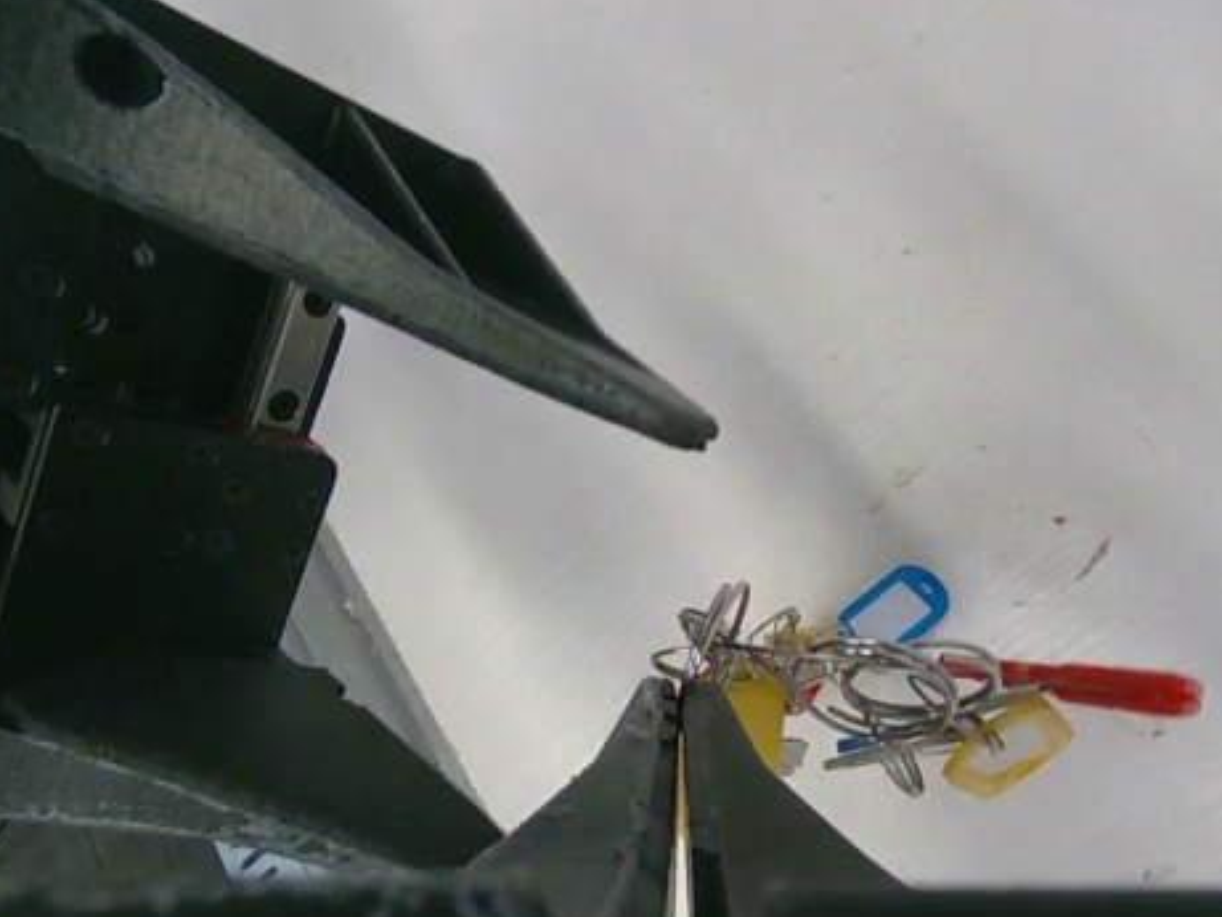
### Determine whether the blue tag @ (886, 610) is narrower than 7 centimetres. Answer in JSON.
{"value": true}

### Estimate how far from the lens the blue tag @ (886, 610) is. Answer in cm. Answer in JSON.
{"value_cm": 35.0}

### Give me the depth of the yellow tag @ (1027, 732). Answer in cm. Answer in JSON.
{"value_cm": 32.7}

